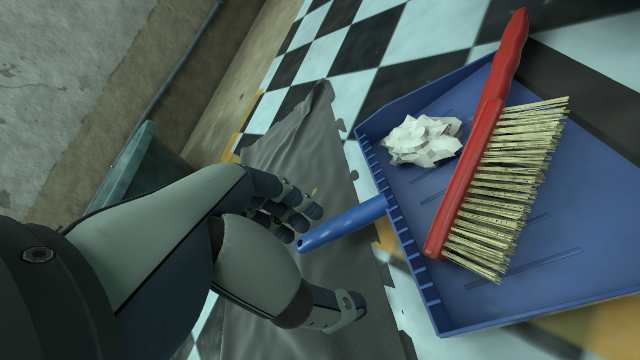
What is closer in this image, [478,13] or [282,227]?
[282,227]

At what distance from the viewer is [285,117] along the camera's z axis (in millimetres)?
586

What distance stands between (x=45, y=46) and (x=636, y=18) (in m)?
1.516

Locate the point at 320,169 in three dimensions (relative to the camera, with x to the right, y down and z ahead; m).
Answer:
(0.001, -0.018, 0.414)

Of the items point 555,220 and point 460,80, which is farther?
point 460,80

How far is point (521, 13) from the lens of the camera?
24.7 cm

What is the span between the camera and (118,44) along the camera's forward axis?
101.5 cm

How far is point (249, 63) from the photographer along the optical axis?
1.038 metres

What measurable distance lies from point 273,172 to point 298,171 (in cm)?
8.9

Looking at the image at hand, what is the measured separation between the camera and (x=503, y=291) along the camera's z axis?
0.192 metres

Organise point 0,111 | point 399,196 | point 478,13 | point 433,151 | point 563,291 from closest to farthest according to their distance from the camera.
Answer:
point 563,291 → point 433,151 → point 399,196 → point 478,13 → point 0,111

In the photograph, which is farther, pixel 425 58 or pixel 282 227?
pixel 425 58

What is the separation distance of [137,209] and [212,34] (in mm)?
1478

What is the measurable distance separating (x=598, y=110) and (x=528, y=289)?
158mm

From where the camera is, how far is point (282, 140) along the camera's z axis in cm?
55.0

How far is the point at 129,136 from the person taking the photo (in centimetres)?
109.2

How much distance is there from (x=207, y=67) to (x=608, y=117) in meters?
1.432

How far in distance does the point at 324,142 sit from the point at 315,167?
0.168 ft

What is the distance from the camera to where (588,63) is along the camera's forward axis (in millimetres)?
218

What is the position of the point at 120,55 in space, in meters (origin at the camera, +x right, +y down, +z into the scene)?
(-0.858, -0.535, 1.025)

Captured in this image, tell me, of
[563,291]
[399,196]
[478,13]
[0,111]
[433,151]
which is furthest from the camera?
[0,111]

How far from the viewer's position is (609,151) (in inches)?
7.22

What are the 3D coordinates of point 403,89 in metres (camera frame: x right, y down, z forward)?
(0.126, -0.137, 0.360)
